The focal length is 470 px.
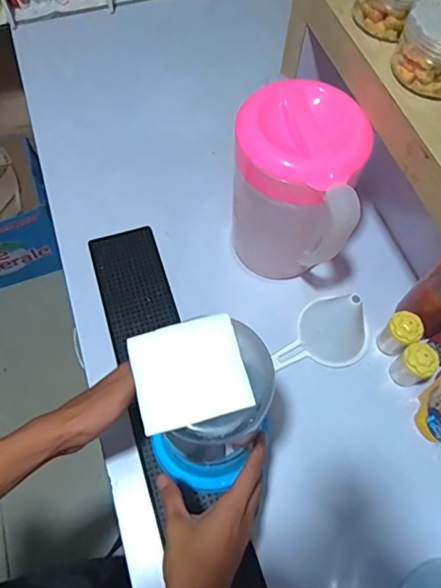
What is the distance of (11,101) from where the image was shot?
4.241 ft

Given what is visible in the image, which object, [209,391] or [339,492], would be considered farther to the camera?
[339,492]

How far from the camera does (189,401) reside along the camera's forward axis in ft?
1.207

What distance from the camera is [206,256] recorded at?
27.73 inches

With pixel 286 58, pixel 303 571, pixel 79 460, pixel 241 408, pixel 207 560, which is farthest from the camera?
pixel 79 460

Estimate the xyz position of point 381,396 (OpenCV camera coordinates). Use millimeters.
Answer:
(233, 148, 682)

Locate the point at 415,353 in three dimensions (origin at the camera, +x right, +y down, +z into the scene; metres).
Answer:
(0.244, 0.074, 0.590)

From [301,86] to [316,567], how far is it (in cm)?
55.6

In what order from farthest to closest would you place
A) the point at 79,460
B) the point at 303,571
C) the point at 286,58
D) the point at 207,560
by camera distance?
the point at 79,460
the point at 286,58
the point at 303,571
the point at 207,560

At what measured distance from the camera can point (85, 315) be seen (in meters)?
0.749

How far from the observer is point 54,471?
1219 mm

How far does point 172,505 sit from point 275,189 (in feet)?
1.150

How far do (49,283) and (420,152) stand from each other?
4.427 feet

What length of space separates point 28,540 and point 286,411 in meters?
0.917

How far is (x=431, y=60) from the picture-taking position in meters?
0.445

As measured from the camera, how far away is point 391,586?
0.548 meters

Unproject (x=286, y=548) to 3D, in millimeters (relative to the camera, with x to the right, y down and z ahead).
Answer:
(78, 296, 567)

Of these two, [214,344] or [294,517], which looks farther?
[294,517]

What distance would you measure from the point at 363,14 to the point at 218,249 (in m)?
0.355

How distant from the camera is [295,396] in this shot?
641 mm

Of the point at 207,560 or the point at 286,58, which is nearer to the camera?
the point at 207,560

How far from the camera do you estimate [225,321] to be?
1.259 feet

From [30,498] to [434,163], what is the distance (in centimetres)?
118.4
